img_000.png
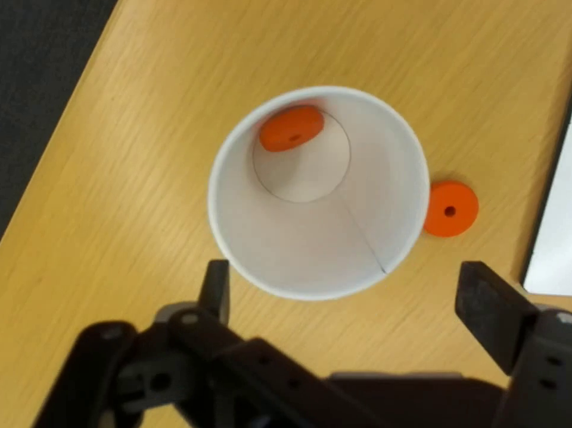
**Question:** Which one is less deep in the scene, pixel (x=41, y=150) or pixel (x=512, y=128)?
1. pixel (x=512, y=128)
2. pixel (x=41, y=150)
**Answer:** 1.

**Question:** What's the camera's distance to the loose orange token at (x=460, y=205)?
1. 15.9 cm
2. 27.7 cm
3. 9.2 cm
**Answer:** 2.

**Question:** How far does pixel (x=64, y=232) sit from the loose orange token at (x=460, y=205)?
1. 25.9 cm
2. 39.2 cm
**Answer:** 1.

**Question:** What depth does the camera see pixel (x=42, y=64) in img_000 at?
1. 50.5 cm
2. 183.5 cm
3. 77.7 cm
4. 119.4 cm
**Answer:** 4.

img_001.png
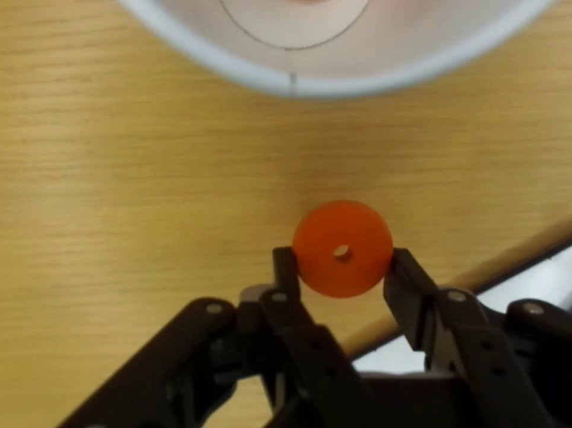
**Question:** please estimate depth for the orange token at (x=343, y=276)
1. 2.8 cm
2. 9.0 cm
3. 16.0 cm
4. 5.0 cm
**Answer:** 3.

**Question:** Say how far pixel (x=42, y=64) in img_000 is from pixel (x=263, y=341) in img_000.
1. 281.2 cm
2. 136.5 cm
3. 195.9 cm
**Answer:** 2.

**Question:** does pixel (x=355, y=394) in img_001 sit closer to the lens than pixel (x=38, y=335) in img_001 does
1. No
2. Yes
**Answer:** 2.

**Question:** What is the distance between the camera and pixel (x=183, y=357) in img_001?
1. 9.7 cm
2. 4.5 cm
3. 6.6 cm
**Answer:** 1.

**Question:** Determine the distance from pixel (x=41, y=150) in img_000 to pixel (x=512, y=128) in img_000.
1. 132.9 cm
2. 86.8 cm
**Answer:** 1.

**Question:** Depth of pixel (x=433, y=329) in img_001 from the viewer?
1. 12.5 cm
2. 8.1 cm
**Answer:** 1.

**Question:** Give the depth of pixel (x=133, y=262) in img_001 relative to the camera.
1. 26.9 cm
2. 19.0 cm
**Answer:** 2.

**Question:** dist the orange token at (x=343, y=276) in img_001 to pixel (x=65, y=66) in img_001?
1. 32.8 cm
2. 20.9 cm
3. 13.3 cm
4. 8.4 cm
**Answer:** 3.

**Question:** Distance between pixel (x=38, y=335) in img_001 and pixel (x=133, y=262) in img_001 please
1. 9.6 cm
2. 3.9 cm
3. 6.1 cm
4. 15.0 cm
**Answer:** 3.

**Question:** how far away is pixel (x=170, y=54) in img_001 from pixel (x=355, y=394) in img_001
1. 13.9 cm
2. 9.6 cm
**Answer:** 1.

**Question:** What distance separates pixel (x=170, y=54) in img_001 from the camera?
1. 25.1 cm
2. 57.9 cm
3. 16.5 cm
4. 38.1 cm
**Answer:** 3.

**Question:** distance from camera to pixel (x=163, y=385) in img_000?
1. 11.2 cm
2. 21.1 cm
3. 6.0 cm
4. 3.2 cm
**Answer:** 1.

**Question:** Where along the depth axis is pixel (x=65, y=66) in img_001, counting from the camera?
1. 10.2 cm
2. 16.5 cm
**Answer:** 2.

